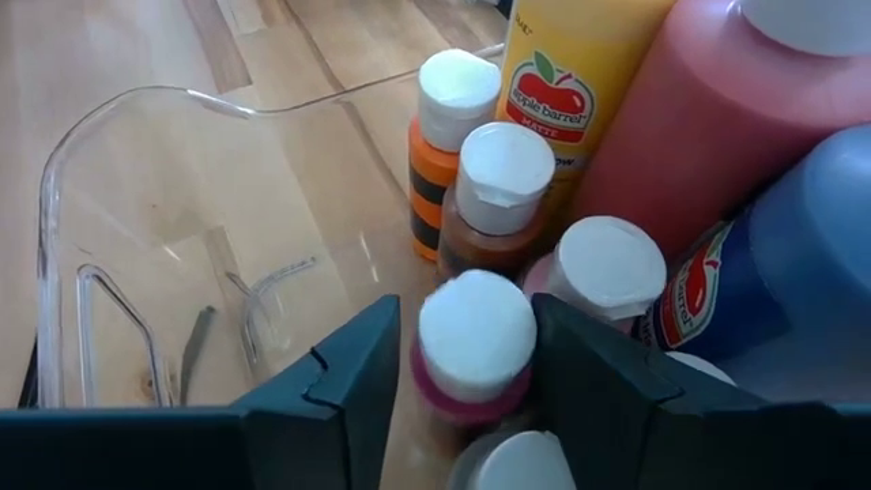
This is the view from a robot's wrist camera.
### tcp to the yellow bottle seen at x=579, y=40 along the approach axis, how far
I'd say 34 millimetres.

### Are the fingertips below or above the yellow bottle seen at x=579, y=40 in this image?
In the image, the fingertips are below the yellow bottle seen at x=579, y=40.

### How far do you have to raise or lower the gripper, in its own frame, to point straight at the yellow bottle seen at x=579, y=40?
Move 65 millimetres up.

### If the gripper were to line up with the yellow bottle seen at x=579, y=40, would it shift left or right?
Confirmed: right.

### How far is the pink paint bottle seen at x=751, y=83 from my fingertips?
I estimate 77 millimetres.

